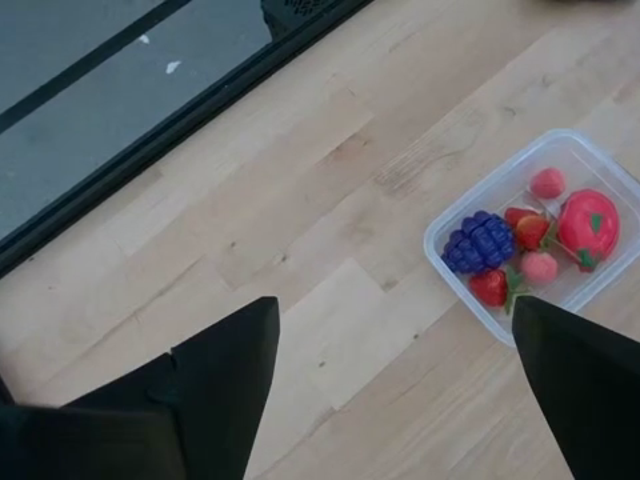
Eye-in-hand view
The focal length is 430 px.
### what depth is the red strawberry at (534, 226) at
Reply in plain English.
The distance from the camera to the red strawberry at (534, 226) is 353 mm.

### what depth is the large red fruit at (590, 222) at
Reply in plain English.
The distance from the camera to the large red fruit at (590, 222) is 346 mm.

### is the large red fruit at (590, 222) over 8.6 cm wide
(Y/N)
N

